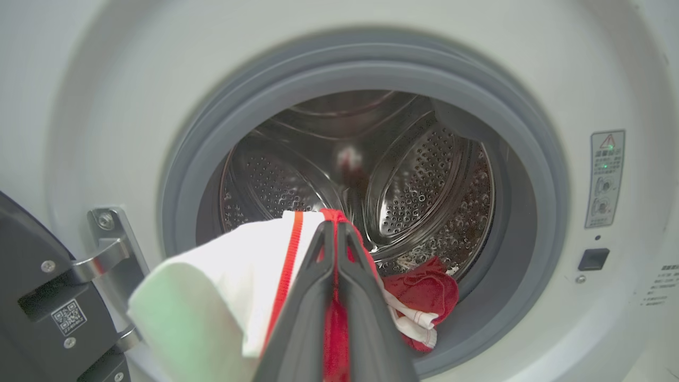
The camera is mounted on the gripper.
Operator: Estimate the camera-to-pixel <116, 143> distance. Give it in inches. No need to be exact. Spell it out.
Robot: Seven inches
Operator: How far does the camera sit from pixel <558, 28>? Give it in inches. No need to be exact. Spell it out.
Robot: Five inches
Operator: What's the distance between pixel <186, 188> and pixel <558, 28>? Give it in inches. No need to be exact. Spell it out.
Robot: Nine inches
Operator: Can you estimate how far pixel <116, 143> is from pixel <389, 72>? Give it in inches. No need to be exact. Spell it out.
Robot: Seven inches
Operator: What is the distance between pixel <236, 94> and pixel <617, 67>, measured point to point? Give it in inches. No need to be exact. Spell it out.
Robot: Eight inches
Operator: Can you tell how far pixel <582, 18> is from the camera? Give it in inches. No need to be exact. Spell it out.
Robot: Five inches
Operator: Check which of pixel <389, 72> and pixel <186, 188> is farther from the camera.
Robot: Pixel <186, 188>
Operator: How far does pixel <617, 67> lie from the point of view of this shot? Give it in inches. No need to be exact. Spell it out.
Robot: Five inches
